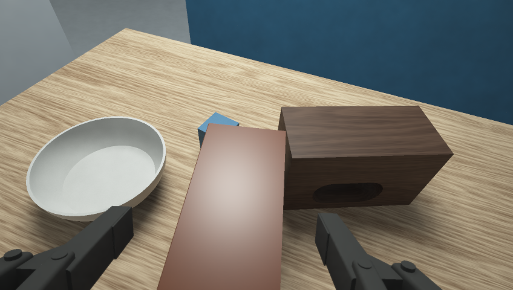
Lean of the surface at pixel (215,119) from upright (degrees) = 90
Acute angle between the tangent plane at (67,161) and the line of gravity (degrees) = 38
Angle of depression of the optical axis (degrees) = 47
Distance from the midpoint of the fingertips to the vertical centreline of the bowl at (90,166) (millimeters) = 150
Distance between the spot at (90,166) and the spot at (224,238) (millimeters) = 195
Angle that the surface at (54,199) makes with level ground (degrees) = 53
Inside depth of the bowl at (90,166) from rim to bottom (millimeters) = 28
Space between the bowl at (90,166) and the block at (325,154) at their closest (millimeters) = 103
